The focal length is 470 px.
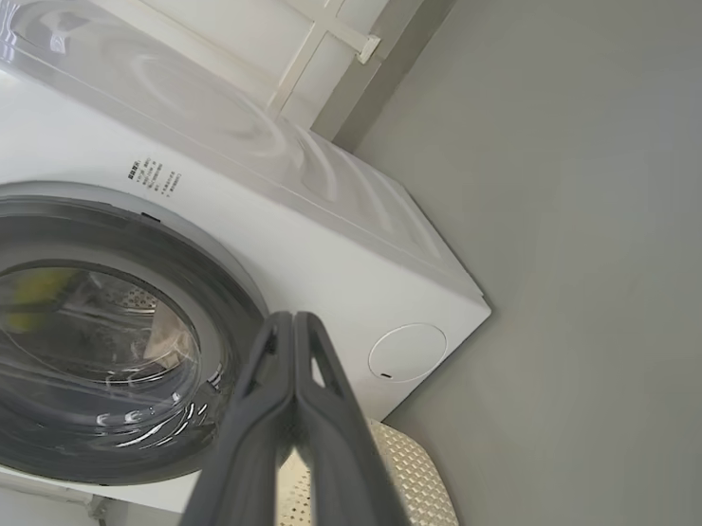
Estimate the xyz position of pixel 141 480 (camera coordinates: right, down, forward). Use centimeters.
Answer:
(-28.9, 30.3, 61.5)

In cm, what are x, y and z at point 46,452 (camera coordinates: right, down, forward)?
(-40.5, 25.6, 57.0)

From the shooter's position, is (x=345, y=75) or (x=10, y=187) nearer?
(x=10, y=187)

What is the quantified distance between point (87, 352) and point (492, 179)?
64.8 cm

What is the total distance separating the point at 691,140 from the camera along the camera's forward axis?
0.510 meters

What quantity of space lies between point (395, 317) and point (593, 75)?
421 mm

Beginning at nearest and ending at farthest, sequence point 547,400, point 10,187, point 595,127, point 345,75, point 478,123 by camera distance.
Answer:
1. point 10,187
2. point 547,400
3. point 595,127
4. point 478,123
5. point 345,75

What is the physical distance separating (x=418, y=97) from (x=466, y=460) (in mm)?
781

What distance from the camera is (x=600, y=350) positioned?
0.505 m

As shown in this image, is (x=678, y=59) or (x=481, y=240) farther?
(x=481, y=240)

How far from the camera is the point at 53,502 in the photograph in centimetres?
150.0

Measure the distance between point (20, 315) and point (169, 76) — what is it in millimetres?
349

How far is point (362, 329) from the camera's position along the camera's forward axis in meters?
0.575

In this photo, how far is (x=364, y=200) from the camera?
630mm

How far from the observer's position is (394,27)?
108.5cm

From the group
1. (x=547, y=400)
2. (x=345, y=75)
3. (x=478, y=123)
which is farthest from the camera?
(x=345, y=75)

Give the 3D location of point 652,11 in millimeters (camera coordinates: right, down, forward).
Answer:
(370, -311, 612)

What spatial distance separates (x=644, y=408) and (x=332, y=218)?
0.333m

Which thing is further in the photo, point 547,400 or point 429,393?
point 429,393

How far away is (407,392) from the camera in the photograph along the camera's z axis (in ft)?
2.147

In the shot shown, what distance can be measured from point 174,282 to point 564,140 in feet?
1.752

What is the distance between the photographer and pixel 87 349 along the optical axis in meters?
0.605

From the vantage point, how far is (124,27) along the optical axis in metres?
0.582
